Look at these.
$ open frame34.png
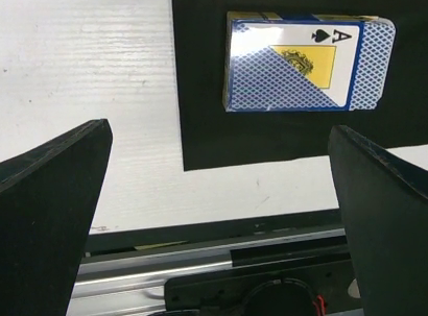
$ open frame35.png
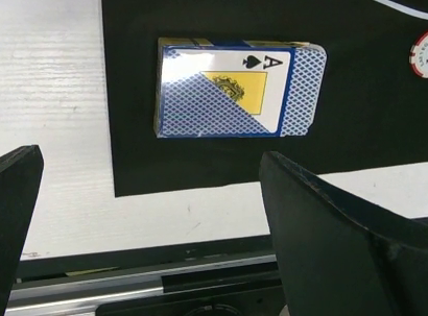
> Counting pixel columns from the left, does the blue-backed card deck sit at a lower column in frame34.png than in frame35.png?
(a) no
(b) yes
a
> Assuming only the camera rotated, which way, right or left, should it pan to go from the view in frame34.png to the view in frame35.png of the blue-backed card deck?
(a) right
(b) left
a
